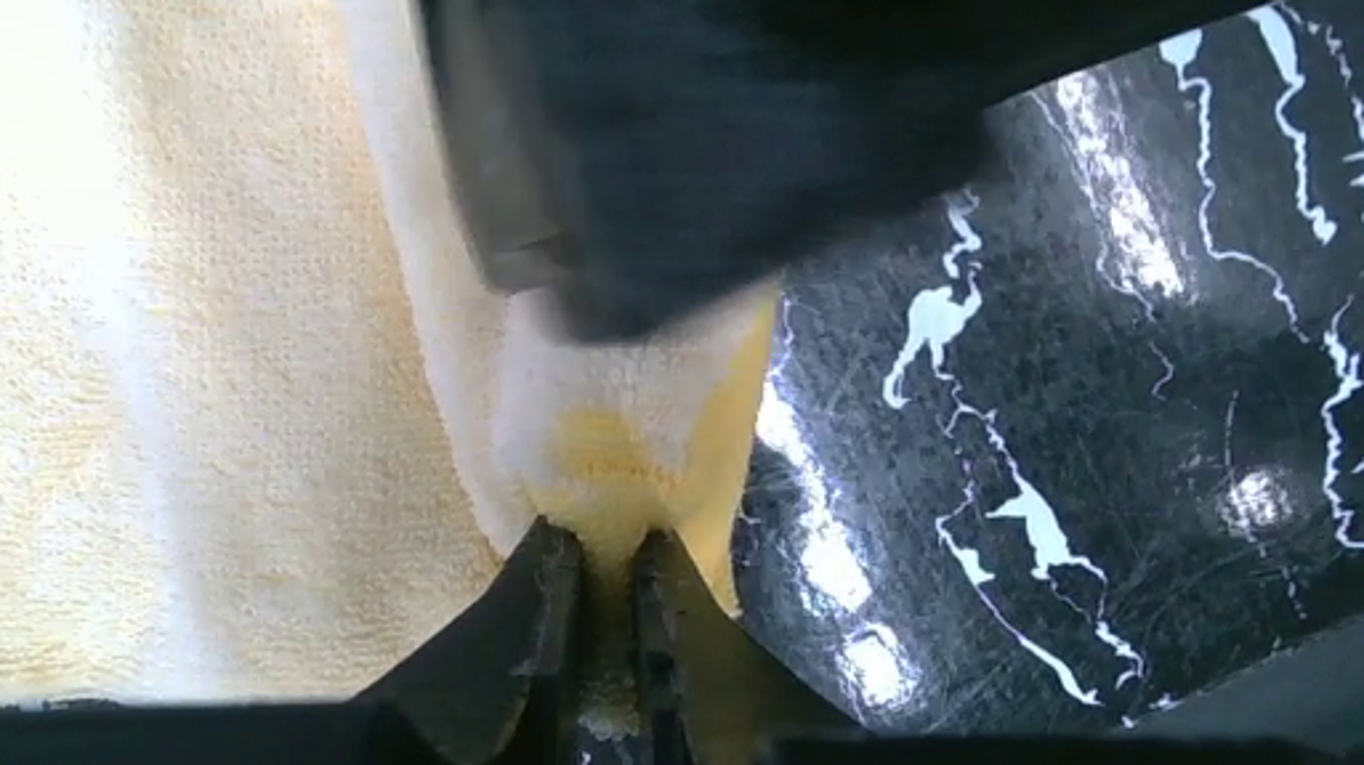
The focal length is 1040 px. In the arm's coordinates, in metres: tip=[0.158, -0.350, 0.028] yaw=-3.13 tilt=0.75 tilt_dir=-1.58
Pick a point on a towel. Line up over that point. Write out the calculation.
Towel: at (163, 410)
Spot straight below the gripper: (612, 555)
Error right in the picture ≈ -0.070 m
Error up in the picture ≈ 0.019 m
Picture right, in the arm's axes = (cos(yaw), sin(yaw)) = (cos(-3.13), sin(-3.13)) = (-1.000, -0.012)
Picture up, in the arm's axes = (-sin(yaw), cos(yaw)) = (0.012, -1.000)
Move = error right × picture right + error up × picture up = -0.070 × (-1.000, -0.012) + 0.019 × (0.012, -1.000) = (0.070, -0.018) m
New position = tip + move = (0.158, -0.350) + (0.070, -0.018) = (0.228, -0.368) m
Length of the move = √(0.070² + (-0.018)²) = 0.072 m
Already lined up (within 0.02 m)? 0.072 ≥ 0.02, so no
